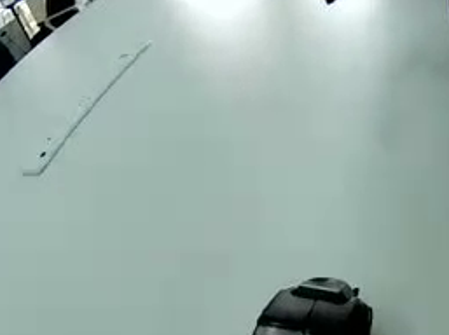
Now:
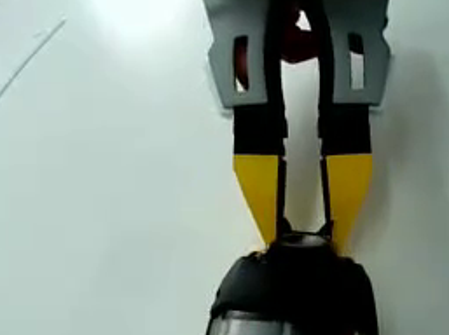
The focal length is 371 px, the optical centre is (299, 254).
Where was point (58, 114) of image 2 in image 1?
[147, 139]
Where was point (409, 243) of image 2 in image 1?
[429, 291]
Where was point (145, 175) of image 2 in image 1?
[222, 208]
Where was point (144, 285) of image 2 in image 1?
[212, 300]
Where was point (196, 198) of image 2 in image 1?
[262, 233]
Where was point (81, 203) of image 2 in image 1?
[165, 224]
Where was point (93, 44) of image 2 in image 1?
[179, 72]
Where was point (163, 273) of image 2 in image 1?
[229, 292]
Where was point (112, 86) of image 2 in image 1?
[197, 119]
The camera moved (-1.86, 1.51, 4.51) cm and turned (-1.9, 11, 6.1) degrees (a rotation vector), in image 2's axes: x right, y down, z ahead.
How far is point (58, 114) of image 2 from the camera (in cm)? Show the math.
Same point in image 1: (147, 139)
Lens distortion: too large to triangulate
Depth ≈ 26.2 cm
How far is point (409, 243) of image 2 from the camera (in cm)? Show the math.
Same point in image 1: (429, 291)
Lens distortion: too large to triangulate
Depth ≈ 19.0 cm
